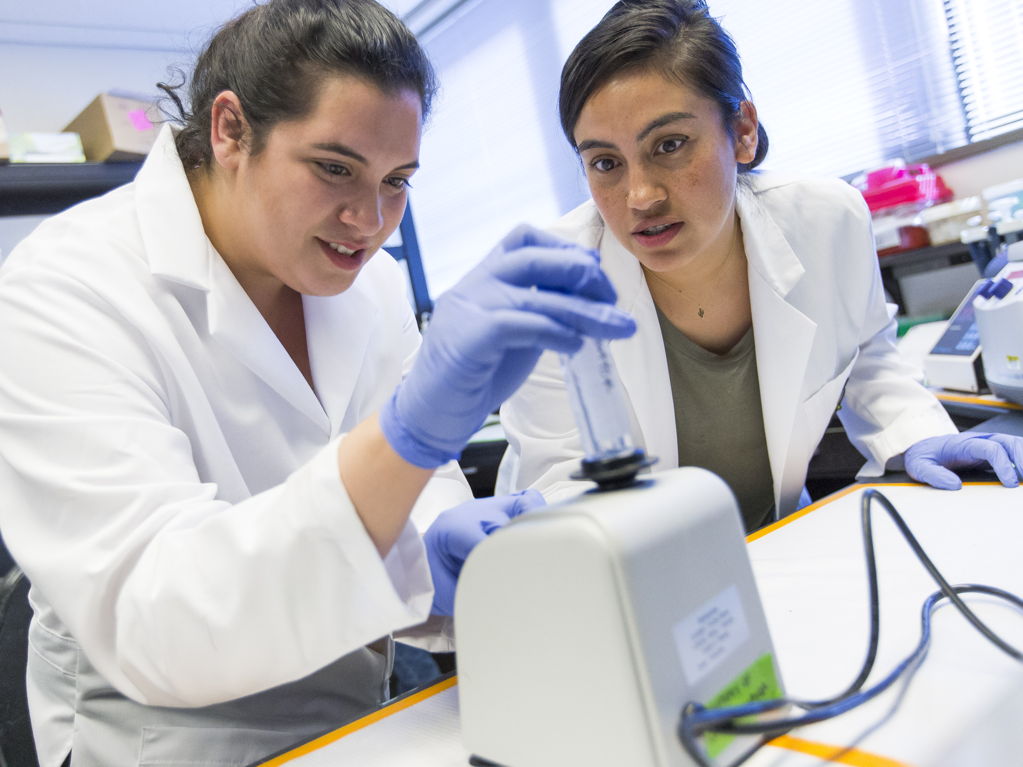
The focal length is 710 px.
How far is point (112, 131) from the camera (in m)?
2.656
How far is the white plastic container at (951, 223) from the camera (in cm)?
196.0
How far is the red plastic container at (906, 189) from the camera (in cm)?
211.5
